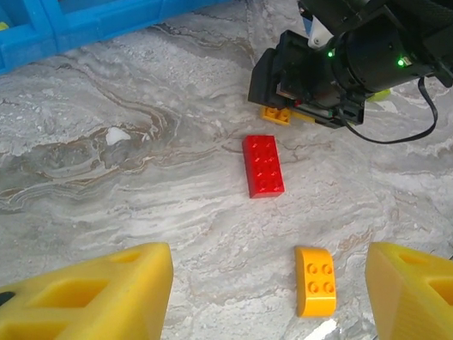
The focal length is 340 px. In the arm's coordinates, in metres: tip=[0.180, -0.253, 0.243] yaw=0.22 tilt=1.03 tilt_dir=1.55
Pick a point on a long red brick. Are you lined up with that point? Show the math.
Long red brick: pixel (264, 166)
Going straight down, the gripper lands at: (166, 307)
Gap right in the picture ≈ 0.077 m
Gap up in the picture ≈ 0.131 m
Picture right, in the arm's axes = (cos(yaw), sin(yaw)) = (cos(0.22), sin(0.22)) = (0.976, 0.218)
Picture up, in the arm's axes = (-sin(yaw), cos(yaw)) = (-0.218, 0.976)
Move = gap right · picture right + gap up · picture up = 0.077 · (0.976, 0.218) + 0.131 · (-0.218, 0.976) = (0.047, 0.145) m
New position = tip + move = (0.180, -0.253) + (0.047, 0.145) = (0.227, -0.108) m
Length of the move = √(0.047² + 0.145²) = 0.152 m
Lined up (within 0.02 m)? 0.152 ≥ 0.02, so no
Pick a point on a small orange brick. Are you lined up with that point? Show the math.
Small orange brick: pixel (316, 282)
Going straight down, the gripper lands at: (166, 307)
Gap right in the picture ≈ 0.130 m
Gap up in the picture ≈ 0.024 m
Picture right, in the arm's axes = (cos(yaw), sin(yaw)) = (cos(0.22), sin(0.22)) = (0.976, 0.218)
Picture up, in the arm's axes = (-sin(yaw), cos(yaw)) = (-0.218, 0.976)
Move = gap right · picture right + gap up · picture up = 0.130 · (0.976, 0.218) + 0.024 · (-0.218, 0.976) = (0.122, 0.052) m
New position = tip + move = (0.180, -0.253) + (0.122, 0.052) = (0.302, -0.201) m
Length of the move = √(0.122² + 0.052²) = 0.133 m
Lined up (within 0.02 m)? 0.133 ≥ 0.02, so no
